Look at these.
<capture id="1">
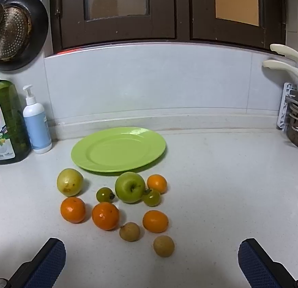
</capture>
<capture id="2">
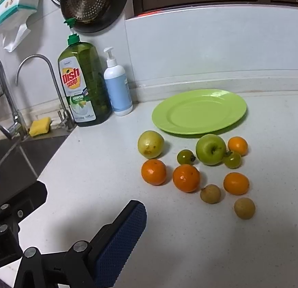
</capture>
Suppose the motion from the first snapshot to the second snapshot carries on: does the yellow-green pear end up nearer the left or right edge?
right
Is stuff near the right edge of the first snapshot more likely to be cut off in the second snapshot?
yes
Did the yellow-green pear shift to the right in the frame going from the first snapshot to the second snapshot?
yes
